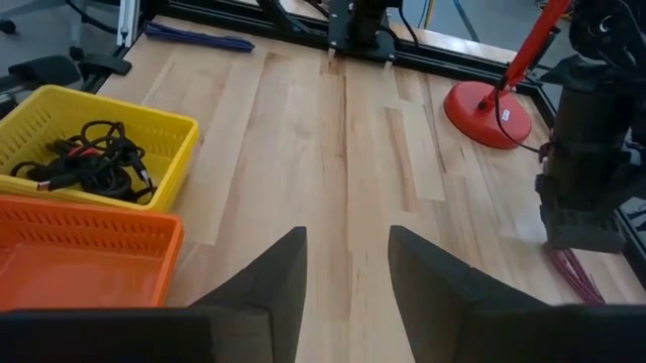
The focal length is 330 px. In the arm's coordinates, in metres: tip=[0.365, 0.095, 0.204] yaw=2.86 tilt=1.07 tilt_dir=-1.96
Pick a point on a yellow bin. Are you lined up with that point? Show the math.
Yellow bin: at (151, 127)
Going straight down, the gripper lands: below the picture
Offset right in the picture: about -0.156 m
Offset up in the picture: about 0.205 m
Picture right, in the arm's axes = (cos(yaw), sin(yaw)) = (cos(2.86), sin(2.86)) = (-0.961, 0.278)
Picture up, in the arm's axes = (-sin(yaw), cos(yaw)) = (-0.278, -0.961)
Move = offset right * picture right + offset up * picture up = -0.156 * (-0.961, 0.278) + 0.205 * (-0.278, -0.961) = (0.093, -0.240) m
Target = tip + move = (0.365, 0.095) + (0.093, -0.240) = (0.458, -0.145) m
Length of the move = sqrt(0.093^2 + (-0.240)^2) = 0.257 m
Lined up (within 0.02 m)? 0.257 >= 0.02, so no
